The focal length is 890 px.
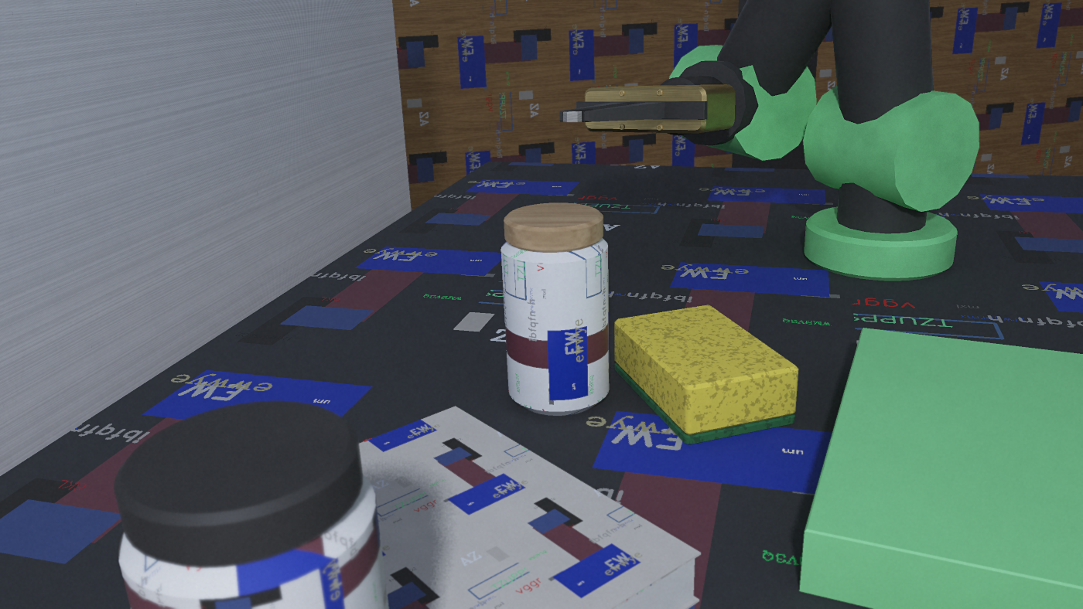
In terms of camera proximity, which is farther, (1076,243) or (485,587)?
(1076,243)

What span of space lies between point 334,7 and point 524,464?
32.05 inches

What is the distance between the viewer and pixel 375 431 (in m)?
0.54

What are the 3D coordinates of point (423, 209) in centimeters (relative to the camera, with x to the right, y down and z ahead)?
(-13.7, -11.0, 103.3)

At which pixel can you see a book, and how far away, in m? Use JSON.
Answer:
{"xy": [509, 528], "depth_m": 0.402}

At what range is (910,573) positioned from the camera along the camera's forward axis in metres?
0.37

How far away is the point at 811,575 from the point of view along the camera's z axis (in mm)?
387

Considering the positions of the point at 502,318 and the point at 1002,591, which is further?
the point at 502,318

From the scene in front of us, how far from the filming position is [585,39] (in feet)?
9.35

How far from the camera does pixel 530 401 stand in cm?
55.0

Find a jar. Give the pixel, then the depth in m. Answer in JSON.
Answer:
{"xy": [556, 307], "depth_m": 0.522}

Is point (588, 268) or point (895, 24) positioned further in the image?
point (895, 24)

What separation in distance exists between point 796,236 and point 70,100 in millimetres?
658

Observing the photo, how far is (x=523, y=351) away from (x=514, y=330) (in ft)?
0.04

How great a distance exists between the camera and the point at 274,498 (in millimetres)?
208

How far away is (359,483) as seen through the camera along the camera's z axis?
23.2cm

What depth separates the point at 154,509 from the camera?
0.673 ft

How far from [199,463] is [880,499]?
0.984 feet

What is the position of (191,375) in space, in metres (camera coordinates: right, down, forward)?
(-0.247, 0.050, 0.629)
